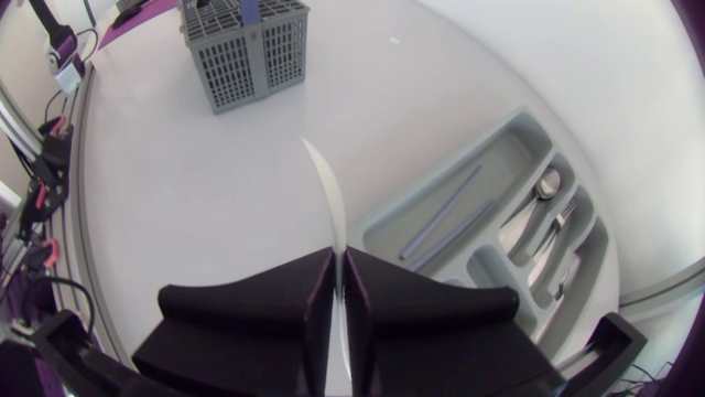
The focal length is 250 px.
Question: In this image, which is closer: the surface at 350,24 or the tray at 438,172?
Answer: The tray at 438,172, I think.

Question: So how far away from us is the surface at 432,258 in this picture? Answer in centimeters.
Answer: The surface at 432,258 sits about 24.1 centimeters away.

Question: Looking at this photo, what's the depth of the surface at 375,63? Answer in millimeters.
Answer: It's roughly 385 millimeters from the lens.

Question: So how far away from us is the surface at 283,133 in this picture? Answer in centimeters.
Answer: It's 29.8 centimeters away.

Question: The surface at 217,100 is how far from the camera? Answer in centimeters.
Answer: About 28.8 centimeters.

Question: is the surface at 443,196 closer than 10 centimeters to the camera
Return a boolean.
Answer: False

